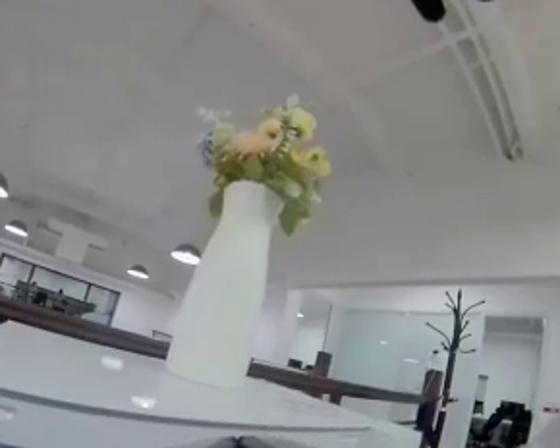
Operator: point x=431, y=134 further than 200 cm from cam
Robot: yes
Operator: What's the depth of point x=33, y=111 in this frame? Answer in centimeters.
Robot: The depth is 283.9 cm.
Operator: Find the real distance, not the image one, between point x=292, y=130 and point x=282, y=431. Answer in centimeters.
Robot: Approximately 32.5 cm.
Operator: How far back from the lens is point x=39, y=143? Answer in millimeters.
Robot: Estimated at 3325 mm.
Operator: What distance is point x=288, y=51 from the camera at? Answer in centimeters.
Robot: Approximately 257.5 cm.
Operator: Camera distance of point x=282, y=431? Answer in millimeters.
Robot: Point x=282, y=431 sits about 175 mm away.
